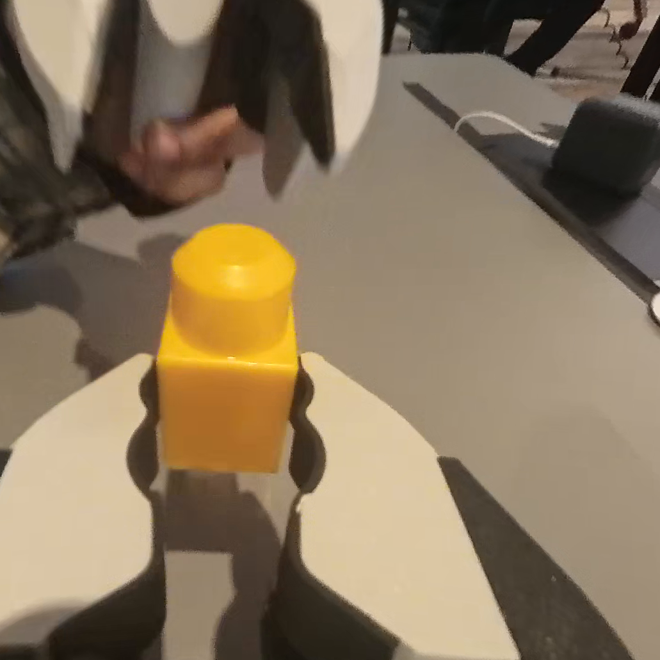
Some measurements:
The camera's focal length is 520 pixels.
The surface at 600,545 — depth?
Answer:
The surface at 600,545 sits about 24.6 centimetres away.
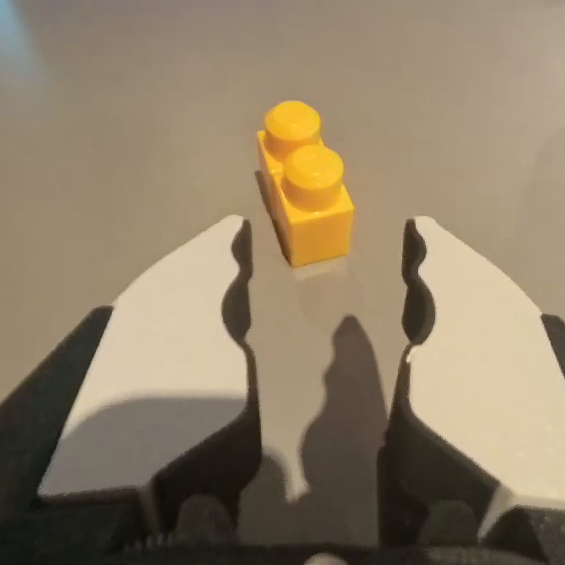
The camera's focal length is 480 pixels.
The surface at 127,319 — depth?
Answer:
The surface at 127,319 sits about 9.3 centimetres away.
